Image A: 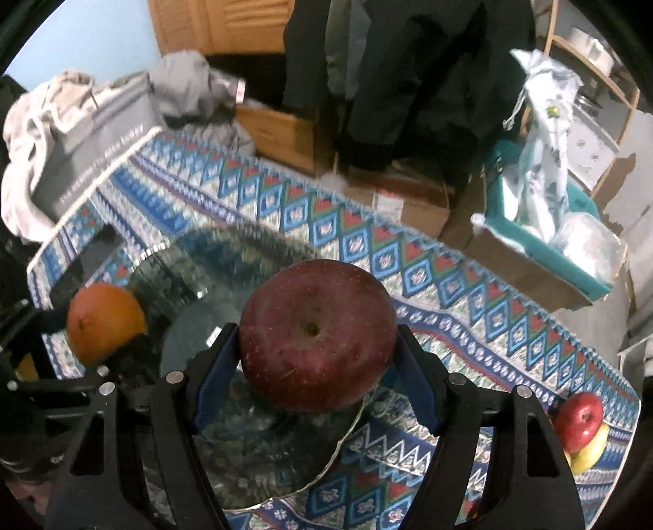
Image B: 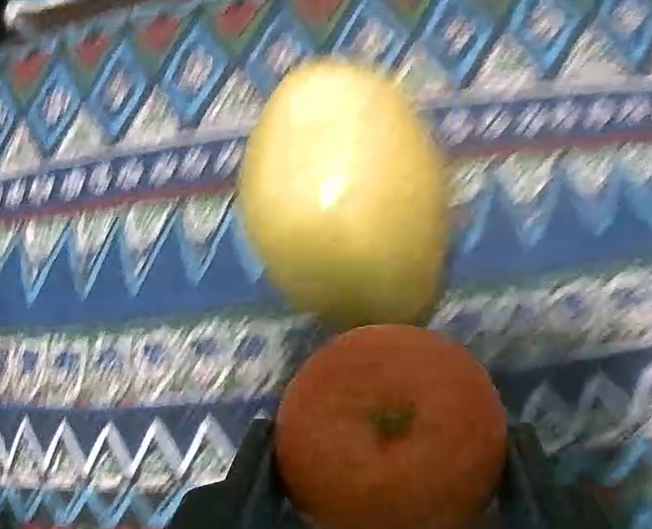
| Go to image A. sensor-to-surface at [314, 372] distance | 84 millimeters |
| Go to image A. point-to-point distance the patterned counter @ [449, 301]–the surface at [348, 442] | 144 millimeters |
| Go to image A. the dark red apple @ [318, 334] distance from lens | 90 millimeters |
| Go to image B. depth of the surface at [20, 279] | 224 millimeters |
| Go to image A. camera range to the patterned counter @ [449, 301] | 198 millimeters |
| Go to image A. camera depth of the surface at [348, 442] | 150 millimeters |
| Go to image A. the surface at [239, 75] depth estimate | 684 millimeters |
